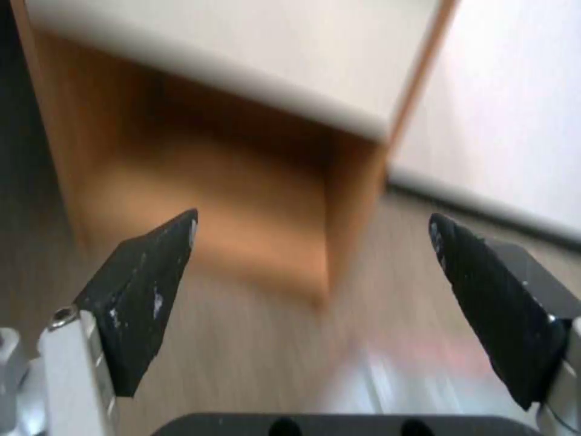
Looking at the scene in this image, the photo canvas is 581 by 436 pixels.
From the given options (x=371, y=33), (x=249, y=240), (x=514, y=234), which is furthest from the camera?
(x=514, y=234)

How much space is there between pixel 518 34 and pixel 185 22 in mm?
593

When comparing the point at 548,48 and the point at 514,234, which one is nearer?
the point at 548,48

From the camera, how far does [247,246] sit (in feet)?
1.415

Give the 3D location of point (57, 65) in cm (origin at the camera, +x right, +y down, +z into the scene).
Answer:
(-26.4, -12.8, 32.8)

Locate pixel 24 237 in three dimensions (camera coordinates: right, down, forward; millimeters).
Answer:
(-376, 22, 410)

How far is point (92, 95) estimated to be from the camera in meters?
0.398

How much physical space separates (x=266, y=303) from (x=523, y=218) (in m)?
0.693

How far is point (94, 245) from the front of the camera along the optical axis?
1.421ft

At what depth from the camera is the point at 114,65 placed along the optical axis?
435mm

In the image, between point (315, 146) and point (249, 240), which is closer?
point (249, 240)

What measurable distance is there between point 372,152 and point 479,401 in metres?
0.394

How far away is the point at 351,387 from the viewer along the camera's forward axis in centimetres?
44.9

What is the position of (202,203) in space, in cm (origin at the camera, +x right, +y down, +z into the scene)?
(-13.6, -1.5, 45.4)

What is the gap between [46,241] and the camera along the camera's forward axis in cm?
41.8

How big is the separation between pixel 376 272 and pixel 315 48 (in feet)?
1.348

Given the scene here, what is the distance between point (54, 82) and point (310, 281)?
366 millimetres

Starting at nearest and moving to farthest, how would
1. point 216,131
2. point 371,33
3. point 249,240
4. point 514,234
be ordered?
1. point 371,33
2. point 249,240
3. point 216,131
4. point 514,234

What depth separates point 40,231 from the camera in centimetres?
42.0

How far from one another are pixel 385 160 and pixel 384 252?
0.342m

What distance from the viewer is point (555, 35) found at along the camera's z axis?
1.729ft

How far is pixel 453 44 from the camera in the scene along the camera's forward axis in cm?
55.3

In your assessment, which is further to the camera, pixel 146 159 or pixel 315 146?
pixel 315 146
